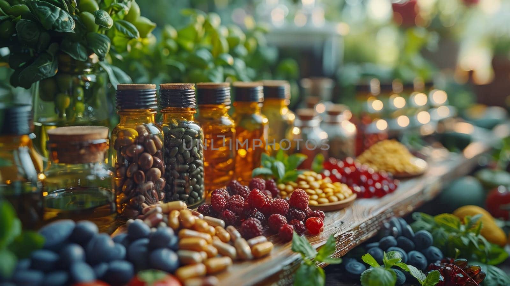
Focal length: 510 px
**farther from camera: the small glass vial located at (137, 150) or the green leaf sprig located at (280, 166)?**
the green leaf sprig

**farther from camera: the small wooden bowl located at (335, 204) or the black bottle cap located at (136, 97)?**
the small wooden bowl

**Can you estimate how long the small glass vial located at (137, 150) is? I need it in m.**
~0.092 meters

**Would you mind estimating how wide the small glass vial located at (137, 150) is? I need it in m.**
~0.037 meters

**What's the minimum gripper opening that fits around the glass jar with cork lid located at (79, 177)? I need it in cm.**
~4.8 centimeters

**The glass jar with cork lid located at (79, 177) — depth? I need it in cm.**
~35.0 centimeters

